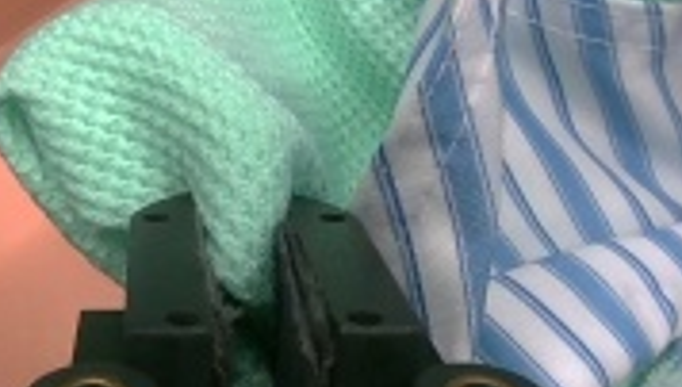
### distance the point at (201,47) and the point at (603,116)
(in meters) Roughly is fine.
0.06 meters

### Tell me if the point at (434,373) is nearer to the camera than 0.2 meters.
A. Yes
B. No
A

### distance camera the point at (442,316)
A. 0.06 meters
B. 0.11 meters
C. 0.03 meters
B

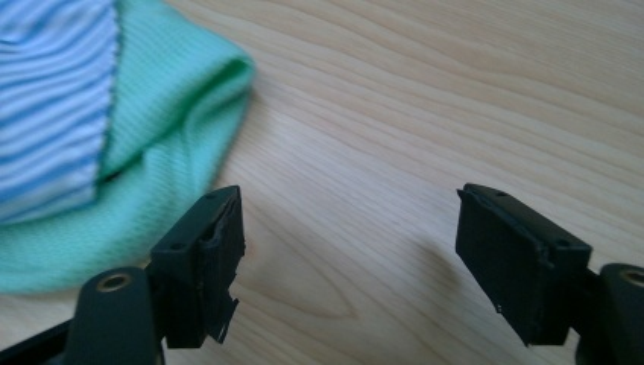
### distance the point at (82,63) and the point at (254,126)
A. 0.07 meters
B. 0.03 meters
A

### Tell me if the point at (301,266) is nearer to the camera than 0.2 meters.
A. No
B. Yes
B

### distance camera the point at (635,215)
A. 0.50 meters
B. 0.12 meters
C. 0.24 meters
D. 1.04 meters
B

